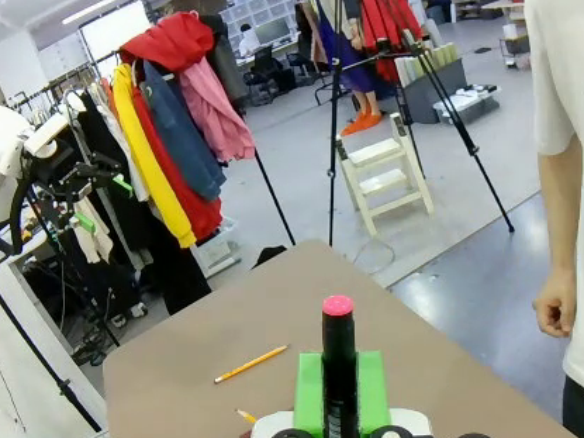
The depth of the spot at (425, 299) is 8 feet.
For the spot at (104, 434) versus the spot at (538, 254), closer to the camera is the spot at (104, 434).
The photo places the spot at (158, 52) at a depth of 7 feet.
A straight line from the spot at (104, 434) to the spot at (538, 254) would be 7 feet long.
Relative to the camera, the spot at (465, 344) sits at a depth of 7 feet.
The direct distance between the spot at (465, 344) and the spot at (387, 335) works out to 4 feet.
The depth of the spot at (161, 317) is 10 feet.
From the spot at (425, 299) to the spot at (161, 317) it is 6 feet.
